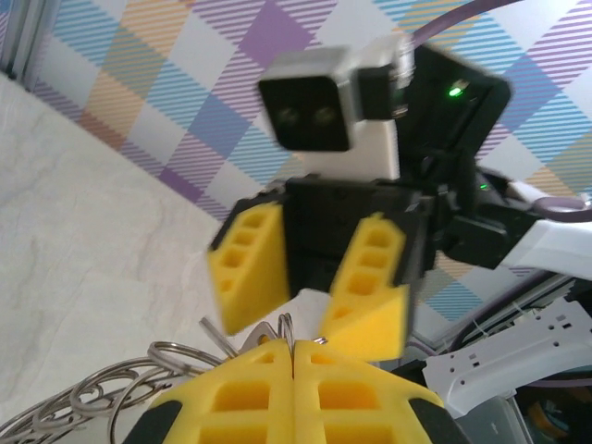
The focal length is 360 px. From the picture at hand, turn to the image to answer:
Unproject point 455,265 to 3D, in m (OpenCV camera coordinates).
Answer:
(0.340, 0.088, 0.746)

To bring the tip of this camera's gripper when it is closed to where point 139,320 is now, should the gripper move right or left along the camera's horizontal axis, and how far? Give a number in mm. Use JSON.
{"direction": "left", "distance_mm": 185}

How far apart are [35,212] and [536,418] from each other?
10.058 feet

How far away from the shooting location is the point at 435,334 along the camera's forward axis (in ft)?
2.788

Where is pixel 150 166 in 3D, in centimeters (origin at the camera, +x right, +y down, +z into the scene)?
(-27.6, -11.2, 71.2)

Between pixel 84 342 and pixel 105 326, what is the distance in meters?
0.029

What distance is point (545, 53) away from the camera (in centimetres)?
53.5

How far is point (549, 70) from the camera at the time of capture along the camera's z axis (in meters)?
0.547

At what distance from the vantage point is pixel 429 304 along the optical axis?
807 mm

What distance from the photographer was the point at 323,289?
212 mm

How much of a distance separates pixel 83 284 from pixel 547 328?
0.544m

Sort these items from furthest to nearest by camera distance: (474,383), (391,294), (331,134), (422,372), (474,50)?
(474,50) > (422,372) > (474,383) > (331,134) > (391,294)

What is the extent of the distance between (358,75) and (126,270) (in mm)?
428

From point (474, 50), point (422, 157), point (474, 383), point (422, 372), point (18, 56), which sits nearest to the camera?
point (422, 157)

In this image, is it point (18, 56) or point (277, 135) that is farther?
point (18, 56)

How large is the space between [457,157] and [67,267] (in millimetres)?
432

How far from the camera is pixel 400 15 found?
534mm

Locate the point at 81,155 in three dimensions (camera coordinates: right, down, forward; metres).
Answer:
(-0.328, -0.106, 0.565)

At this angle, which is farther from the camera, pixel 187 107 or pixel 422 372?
pixel 187 107

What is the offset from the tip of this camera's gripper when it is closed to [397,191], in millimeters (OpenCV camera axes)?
(50, -50, 80)

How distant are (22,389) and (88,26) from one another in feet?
1.816

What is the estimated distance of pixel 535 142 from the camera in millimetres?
604

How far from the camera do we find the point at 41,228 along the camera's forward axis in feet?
1.443

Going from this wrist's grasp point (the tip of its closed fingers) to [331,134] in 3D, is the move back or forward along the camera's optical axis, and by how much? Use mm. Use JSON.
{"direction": "forward", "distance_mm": 73}

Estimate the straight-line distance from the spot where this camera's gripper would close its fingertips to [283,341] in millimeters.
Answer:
8

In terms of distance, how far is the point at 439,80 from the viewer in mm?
210

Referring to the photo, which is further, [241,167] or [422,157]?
[241,167]
